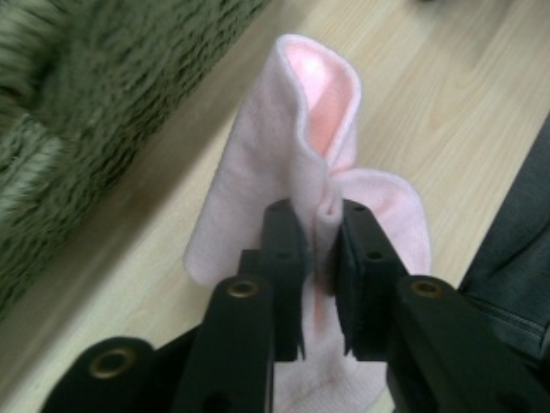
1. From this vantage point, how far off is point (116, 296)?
17.3cm
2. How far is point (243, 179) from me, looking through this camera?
11.7cm
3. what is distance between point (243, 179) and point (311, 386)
6.6cm
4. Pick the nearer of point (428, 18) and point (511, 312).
point (428, 18)
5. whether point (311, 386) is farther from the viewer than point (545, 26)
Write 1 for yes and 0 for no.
0
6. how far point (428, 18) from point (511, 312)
26.9cm
